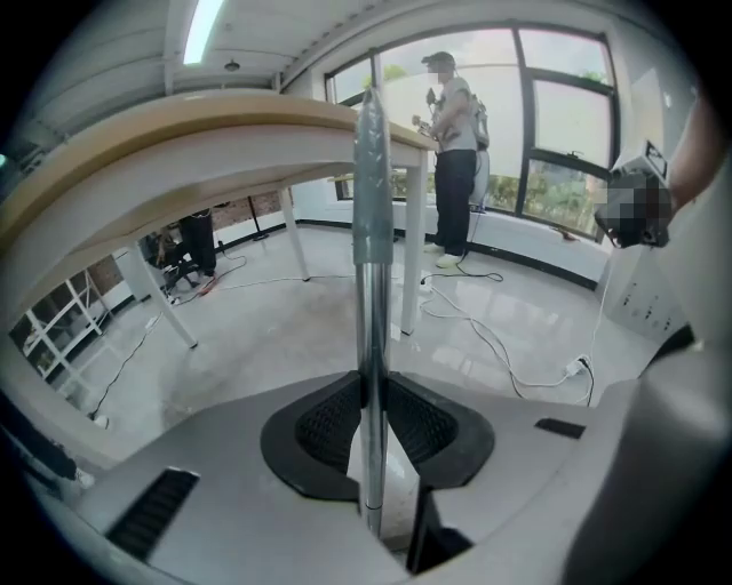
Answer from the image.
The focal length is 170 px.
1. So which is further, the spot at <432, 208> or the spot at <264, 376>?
The spot at <432, 208>
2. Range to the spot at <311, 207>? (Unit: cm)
275.2 centimetres
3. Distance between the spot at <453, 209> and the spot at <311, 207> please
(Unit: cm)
246.8 centimetres
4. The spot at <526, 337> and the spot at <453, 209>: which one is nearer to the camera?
The spot at <526, 337>
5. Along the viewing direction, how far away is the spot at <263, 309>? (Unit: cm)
96.9 centimetres
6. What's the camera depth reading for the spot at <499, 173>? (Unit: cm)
119.3 centimetres
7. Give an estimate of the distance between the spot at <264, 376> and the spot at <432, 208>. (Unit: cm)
184.5 centimetres
